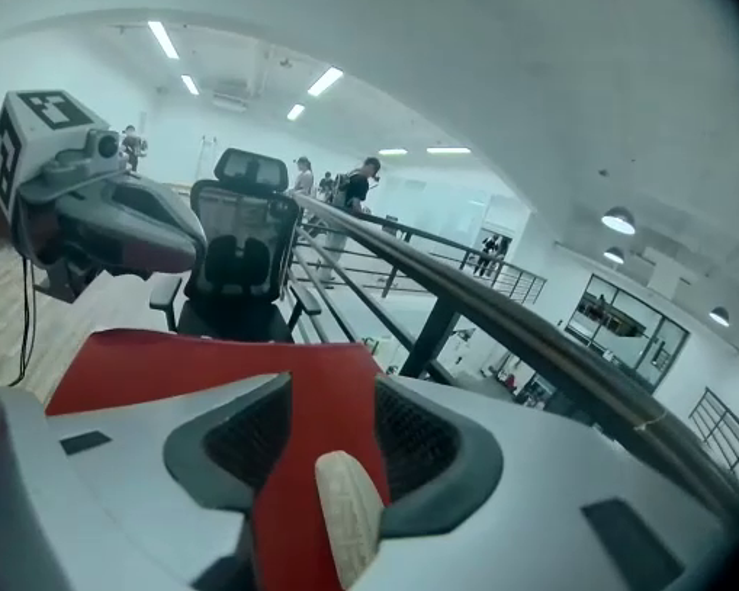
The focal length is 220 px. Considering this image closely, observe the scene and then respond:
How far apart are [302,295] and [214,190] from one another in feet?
2.199

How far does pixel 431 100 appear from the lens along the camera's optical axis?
1.750 m

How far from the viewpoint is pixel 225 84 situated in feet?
10.899

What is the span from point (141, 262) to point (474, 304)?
1.811ft

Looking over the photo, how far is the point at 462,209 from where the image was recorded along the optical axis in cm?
562.4

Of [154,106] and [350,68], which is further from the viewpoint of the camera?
[154,106]

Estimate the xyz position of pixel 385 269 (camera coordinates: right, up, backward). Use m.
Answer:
(0.232, 0.369, -3.122)

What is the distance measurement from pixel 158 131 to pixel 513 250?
31.860ft

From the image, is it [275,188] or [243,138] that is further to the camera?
[243,138]

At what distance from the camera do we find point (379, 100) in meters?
3.981

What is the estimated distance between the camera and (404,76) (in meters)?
1.482

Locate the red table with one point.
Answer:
(202, 355)

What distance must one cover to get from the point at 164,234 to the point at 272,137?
7.071 metres

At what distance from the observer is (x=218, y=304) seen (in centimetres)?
102.4

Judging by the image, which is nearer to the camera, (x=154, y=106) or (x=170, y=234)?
(x=170, y=234)

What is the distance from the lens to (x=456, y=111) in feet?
6.288

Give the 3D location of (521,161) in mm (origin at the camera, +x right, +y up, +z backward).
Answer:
(2511, 1993, -2830)

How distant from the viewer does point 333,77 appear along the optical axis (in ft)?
8.236
